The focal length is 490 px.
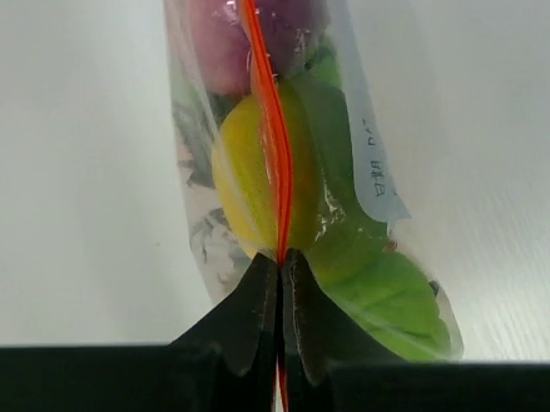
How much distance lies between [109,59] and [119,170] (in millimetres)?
101

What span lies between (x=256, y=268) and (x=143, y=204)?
0.331 meters

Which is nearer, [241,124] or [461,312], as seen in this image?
[241,124]

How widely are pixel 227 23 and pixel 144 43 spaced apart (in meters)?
0.299

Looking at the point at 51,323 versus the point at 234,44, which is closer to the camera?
the point at 234,44

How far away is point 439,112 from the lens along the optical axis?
1.090 feet

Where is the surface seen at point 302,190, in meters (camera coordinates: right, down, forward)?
(0.008, -0.005, 0.148)

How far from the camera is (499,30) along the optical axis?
313mm

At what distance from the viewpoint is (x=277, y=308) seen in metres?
0.100

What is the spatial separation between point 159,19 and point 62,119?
14.0 centimetres

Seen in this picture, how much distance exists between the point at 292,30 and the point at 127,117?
0.313 m

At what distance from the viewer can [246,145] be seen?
0.150 metres

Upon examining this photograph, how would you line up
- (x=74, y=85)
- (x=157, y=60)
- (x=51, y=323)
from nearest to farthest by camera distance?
1. (x=157, y=60)
2. (x=74, y=85)
3. (x=51, y=323)

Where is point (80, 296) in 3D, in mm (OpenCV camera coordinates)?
(-187, 87, 473)

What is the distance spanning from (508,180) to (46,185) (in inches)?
16.15

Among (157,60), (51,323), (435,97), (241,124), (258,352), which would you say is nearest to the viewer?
(258,352)

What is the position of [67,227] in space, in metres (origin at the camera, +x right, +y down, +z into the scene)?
(-0.201, 0.020, 0.473)

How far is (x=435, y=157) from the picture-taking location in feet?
1.101

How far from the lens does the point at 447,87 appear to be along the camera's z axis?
12.94 inches

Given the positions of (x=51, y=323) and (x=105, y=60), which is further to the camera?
(x=51, y=323)

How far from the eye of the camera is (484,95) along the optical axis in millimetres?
320

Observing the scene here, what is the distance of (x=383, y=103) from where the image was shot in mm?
346

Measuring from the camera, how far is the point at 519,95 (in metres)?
0.312
